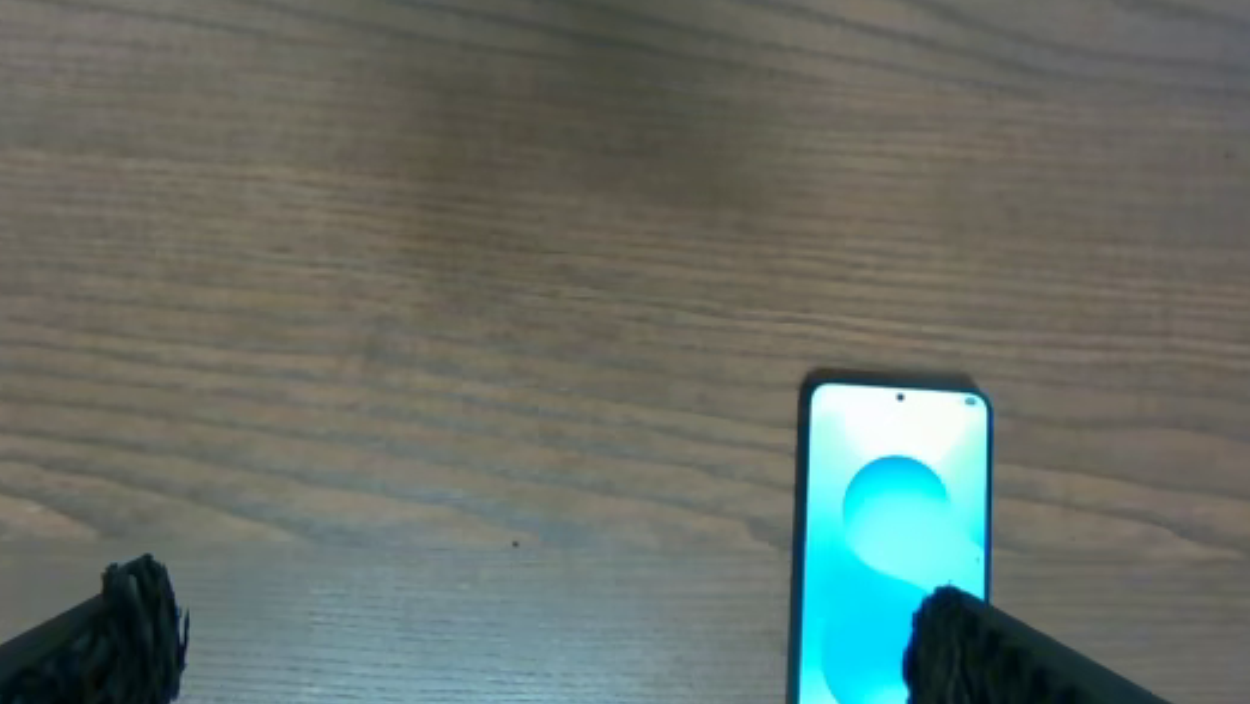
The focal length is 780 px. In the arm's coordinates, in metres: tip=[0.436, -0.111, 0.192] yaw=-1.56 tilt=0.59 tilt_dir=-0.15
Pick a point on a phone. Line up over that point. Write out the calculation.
Phone: at (892, 475)
Where the gripper would land: (485, 513)
Error right in the image ~ 0.155 m
Error up in the image ~ 0.015 m
Image right, in the arm's axes = (cos(yaw), sin(yaw)) = (cos(-1.56), sin(-1.56)) = (0.011, -1.000)
Image up, in the arm's axes = (-sin(yaw), cos(yaw)) = (1.000, 0.011)
Move = error right * image right + error up * image up = 0.155 * (0.011, -1.000) + 0.015 * (1.000, 0.011) = (0.017, -0.155) m
Target = tip + move = (0.436, -0.111) + (0.017, -0.155) = (0.453, -0.266) m
Length of the move = sqrt(0.017**2 + (-0.155)**2) = 0.156 m
Lined up to begin with (within 0.02 m)? 0.156 >= 0.02, so no
